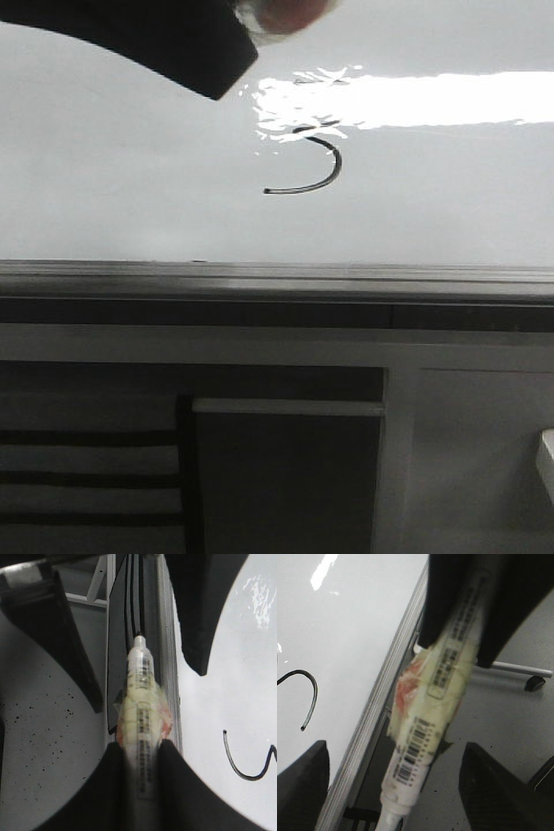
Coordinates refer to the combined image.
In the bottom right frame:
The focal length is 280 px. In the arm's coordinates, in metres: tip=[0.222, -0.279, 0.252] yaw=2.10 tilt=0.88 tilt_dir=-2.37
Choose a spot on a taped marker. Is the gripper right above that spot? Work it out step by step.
Taped marker: at (432, 693)
Going straight down, the gripper lands at: (394, 762)
Gap right in the image ≈ 0.021 m
Gap up in the image ≈ 0.016 m
Image right, in the arm's axes = (cos(yaw), sin(yaw)) = (cos(2.10), sin(2.10)) = (-0.505, 0.863)
Image up, in the arm's axes = (-sin(yaw), cos(yaw)) = (-0.863, -0.505)
Move = gap right × image right + gap up × image up = 0.021 × (-0.505, 0.863) + 0.016 × (-0.863, -0.505) = (-0.024, 0.010) m
Goal = tip + move = (0.222, -0.279) + (-0.024, 0.010) = (0.198, -0.269) m
Length of the move = √((-0.024)² + 0.010²) = 0.026 m
Lined up (within 0.02 m)? 0.026 ≥ 0.02, so no
